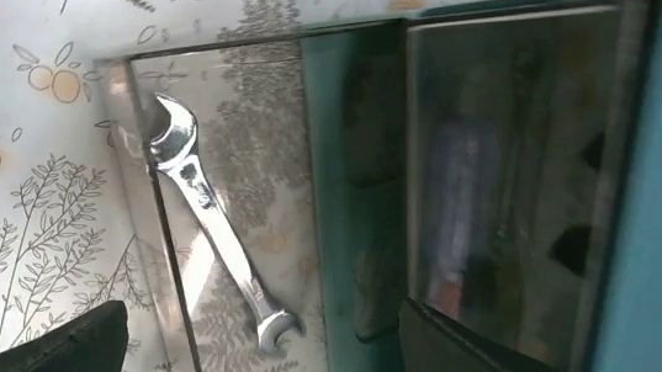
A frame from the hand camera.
Input: For this frame, decide whether the end effector is aligned with the silver wrench at pixel 175,148 to within 0.02 meters.
Output: No
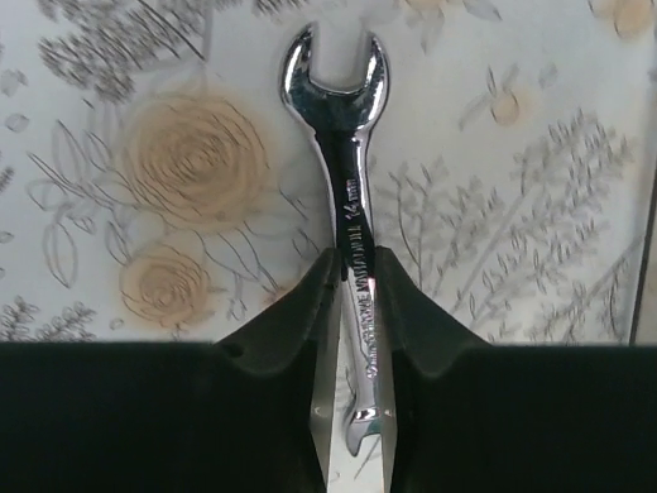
Input: For this frame, decide whether the end effector is aligned with the silver open-ended wrench to within 0.02 meters.
Output: No
